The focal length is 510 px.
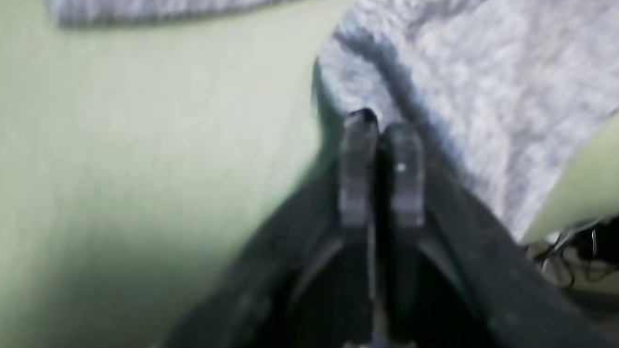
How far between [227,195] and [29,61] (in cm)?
4.8

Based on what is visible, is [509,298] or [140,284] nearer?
[509,298]

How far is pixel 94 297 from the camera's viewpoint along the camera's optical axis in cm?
11.5

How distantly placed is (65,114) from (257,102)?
0.131 feet

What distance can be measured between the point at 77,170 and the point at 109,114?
0.01 m

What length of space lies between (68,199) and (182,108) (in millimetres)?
30

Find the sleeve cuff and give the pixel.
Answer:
(377,57)

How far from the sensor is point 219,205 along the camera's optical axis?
12.0 cm

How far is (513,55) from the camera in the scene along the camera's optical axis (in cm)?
14.3

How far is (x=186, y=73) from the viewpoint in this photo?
0.12m

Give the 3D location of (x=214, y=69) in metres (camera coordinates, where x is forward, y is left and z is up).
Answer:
(0.123, 0.021, 0.024)

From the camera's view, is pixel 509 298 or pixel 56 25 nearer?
pixel 509 298

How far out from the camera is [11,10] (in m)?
0.11

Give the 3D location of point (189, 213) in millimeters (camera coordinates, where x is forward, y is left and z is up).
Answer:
(119, 26, -9)

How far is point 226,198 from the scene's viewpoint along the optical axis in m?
0.12

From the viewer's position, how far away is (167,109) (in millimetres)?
119

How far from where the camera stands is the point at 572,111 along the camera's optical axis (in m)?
0.15
